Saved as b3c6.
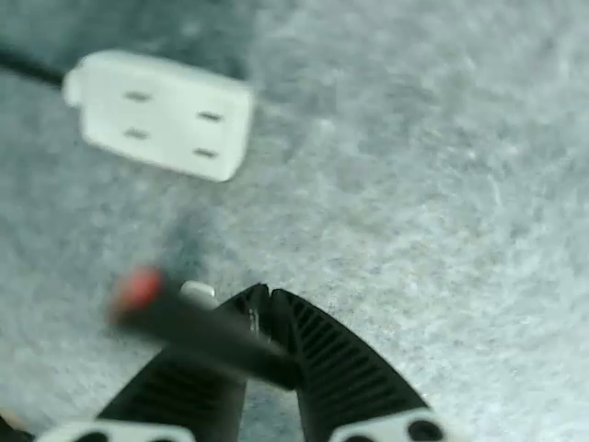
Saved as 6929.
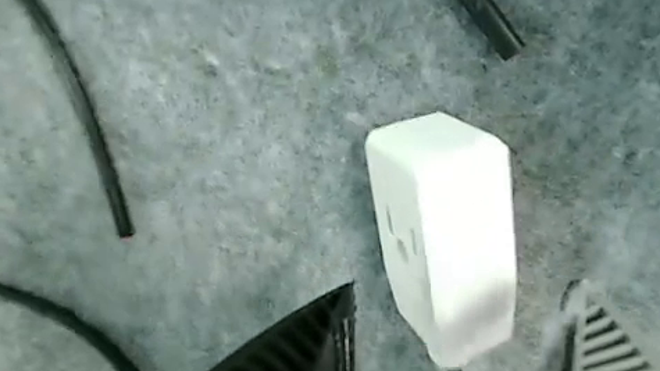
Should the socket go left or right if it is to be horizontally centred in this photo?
left
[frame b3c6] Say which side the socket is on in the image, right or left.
left
